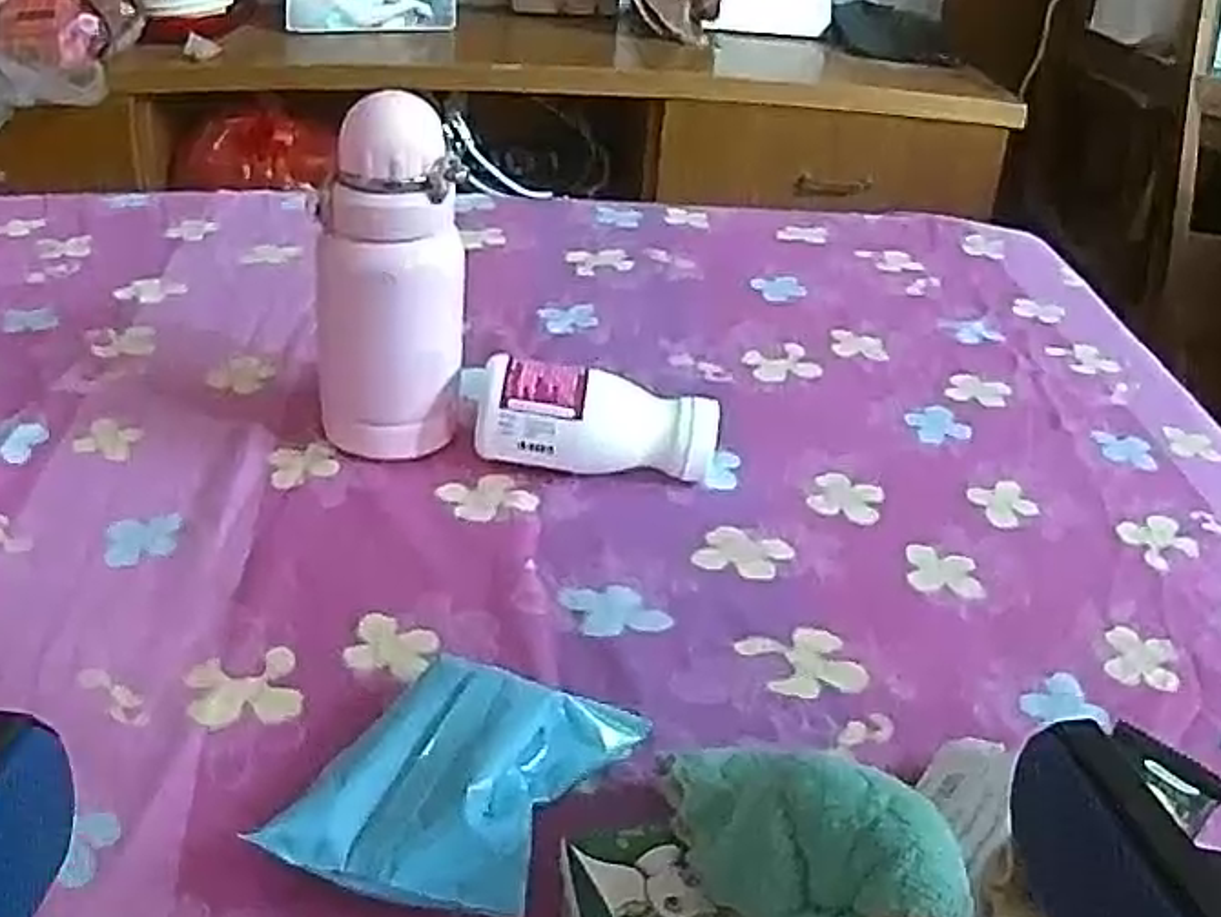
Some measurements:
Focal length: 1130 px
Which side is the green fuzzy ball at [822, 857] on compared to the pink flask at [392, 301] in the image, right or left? right
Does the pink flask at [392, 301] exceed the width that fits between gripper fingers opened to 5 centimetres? yes
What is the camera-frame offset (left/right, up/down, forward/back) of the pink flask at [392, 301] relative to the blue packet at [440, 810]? left 4 centimetres, then up 17 centimetres, then forward 17 centimetres
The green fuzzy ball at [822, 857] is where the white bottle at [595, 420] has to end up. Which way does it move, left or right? right
